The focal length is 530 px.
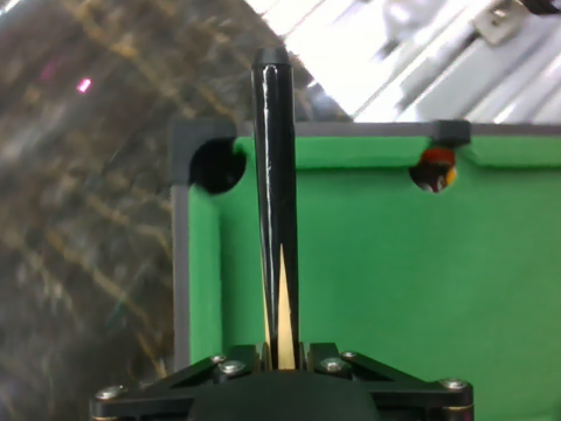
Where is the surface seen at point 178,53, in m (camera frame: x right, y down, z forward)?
(-0.073, -0.112, 0.379)

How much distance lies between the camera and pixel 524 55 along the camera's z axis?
16.36 inches

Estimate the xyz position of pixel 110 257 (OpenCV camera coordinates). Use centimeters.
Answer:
(-12.0, 3.3, 37.7)

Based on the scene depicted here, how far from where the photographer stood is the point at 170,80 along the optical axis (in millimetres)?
379

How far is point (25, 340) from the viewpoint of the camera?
0.369m

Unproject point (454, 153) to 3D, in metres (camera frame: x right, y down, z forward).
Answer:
(0.119, -0.039, 0.359)

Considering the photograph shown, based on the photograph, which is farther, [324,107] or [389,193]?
[324,107]

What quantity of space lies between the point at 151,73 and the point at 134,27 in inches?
1.30

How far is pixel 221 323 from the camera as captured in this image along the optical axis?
12.58 inches

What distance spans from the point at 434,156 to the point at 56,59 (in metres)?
0.270

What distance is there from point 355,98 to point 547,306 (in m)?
0.203

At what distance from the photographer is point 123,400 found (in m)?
0.116

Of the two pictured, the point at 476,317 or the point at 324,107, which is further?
the point at 324,107

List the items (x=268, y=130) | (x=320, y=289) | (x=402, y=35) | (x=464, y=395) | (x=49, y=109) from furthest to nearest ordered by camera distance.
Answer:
(x=402, y=35) > (x=49, y=109) > (x=320, y=289) > (x=268, y=130) > (x=464, y=395)

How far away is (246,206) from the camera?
336 mm

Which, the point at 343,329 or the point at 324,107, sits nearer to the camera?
the point at 343,329

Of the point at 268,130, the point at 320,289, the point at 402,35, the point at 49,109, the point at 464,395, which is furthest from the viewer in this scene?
the point at 402,35

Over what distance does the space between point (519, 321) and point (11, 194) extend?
1.186 feet

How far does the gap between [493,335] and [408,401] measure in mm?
277

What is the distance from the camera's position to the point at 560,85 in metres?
0.421

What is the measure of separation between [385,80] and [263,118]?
10.85 inches

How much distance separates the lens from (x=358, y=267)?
349mm

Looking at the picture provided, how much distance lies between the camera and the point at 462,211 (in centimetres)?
35.9
